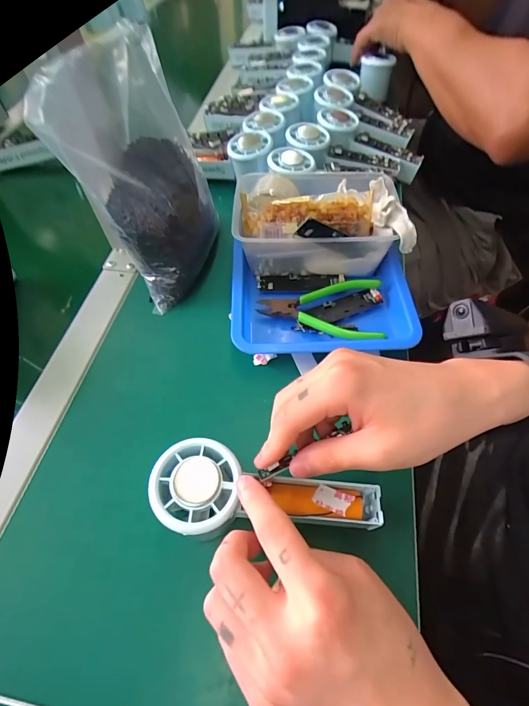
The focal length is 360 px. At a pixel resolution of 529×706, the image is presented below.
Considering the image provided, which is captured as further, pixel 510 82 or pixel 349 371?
pixel 510 82

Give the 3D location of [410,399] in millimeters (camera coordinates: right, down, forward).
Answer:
(81, 26, 198)

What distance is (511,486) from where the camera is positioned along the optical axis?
0.977 feet

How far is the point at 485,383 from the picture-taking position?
21.6cm

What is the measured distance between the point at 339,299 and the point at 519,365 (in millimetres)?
176

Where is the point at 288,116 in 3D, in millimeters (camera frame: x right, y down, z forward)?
(32, -318, 480)

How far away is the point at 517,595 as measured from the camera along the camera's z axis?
272 mm

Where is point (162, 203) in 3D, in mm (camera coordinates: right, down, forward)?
(-93, -136, 326)

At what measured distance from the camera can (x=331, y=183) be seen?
399mm

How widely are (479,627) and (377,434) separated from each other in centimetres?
20.6

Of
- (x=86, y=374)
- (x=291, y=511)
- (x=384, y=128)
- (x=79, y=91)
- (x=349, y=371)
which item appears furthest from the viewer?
(x=384, y=128)

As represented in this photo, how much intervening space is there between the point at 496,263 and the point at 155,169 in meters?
0.599

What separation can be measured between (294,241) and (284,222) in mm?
23

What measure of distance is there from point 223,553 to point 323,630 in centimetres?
5.8

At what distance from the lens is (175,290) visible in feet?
1.209

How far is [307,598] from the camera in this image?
6.25 inches

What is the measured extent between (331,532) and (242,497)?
7.4cm

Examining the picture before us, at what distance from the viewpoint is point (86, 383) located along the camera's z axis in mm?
369

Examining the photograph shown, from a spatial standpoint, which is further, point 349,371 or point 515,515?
point 515,515

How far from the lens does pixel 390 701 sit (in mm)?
151

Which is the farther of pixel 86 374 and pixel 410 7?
pixel 410 7

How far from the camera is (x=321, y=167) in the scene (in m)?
0.441

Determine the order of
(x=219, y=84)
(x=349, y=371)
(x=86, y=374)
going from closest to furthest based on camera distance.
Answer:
(x=349, y=371), (x=86, y=374), (x=219, y=84)
